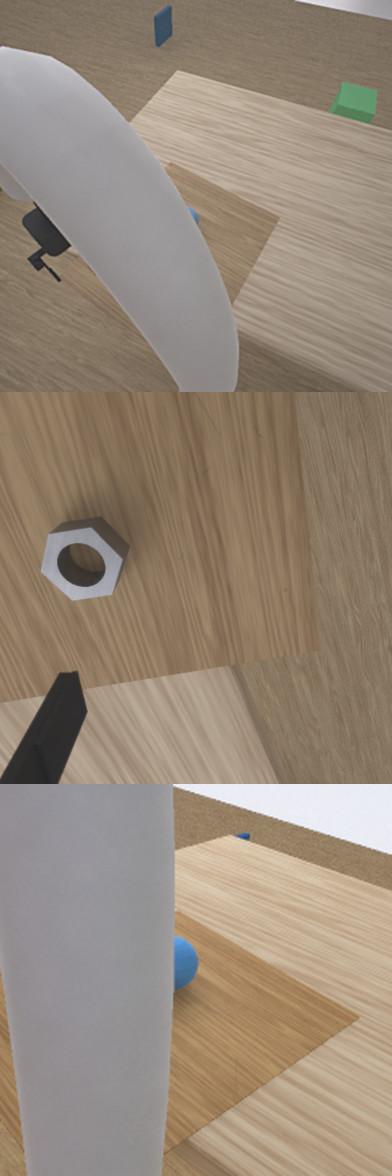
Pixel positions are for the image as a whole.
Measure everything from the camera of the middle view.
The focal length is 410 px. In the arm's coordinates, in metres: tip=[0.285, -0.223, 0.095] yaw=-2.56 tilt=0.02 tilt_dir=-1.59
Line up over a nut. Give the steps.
Nut: at (75, 574)
Going straight down, the gripper lands at: (233, 559)
Gap right in the image ≈ -0.089 m
Gap up in the image ≈ -0.001 m
Image right, in the arm's axes = (cos(yaw), sin(yaw)) = (cos(-2.56), sin(-2.56)) = (-0.836, -0.549)
Image up, in the arm's axes = (-sin(yaw), cos(yaw)) = (0.549, -0.836)
Move = gap right * image right + gap up * image up = -0.089 * (-0.836, -0.549) + (-0.001) * (0.549, -0.836) = (0.074, 0.050) m
Target = tip + move = (0.285, -0.223) + (0.074, 0.050) = (0.359, -0.173) m
Distance to move = sqrt(0.074^2 + 0.050^2) = 0.089 m
Lined up already (within 0.02 m)? 0.089 >= 0.02, so no
